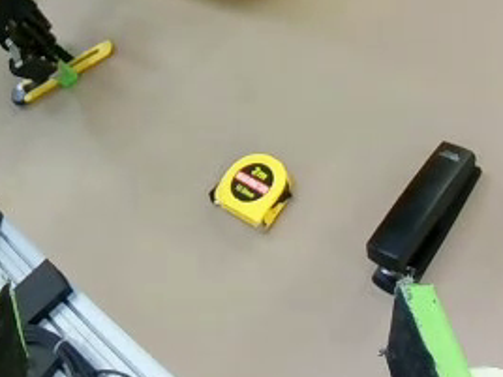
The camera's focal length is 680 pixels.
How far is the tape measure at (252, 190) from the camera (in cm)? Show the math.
Physical size: about 5.9 cm
Opposite edges: (235, 216), (275, 159)
Apparent size = sqrt((275 - 235)^2 + (216 - 159)^2) = 70 px
Distance from the camera = focal length * physical size / apparent size = 680 * 5.9 / 70 = 57.3 cm
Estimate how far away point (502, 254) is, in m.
0.46
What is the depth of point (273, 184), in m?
0.56
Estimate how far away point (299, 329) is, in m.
0.49
